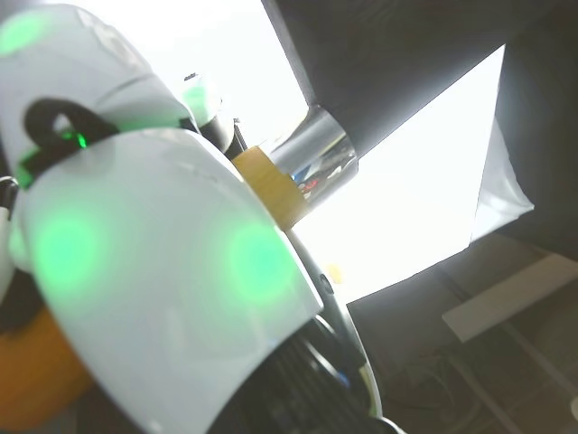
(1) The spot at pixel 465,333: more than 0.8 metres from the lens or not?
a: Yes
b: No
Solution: a: Yes
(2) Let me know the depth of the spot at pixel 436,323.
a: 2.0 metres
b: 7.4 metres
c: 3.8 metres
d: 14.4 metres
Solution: a: 2.0 metres
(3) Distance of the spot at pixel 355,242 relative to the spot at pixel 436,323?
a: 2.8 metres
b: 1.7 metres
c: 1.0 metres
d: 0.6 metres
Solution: b: 1.7 metres
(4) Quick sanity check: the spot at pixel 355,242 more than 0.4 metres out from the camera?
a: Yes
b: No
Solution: a: Yes
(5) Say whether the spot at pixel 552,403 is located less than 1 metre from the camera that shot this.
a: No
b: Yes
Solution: a: No
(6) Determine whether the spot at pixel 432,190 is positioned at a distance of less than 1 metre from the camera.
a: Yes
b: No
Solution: a: Yes
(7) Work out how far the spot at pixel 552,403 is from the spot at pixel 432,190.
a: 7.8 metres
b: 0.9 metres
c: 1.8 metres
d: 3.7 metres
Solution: c: 1.8 metres
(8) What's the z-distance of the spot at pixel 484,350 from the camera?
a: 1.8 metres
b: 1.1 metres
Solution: a: 1.8 metres
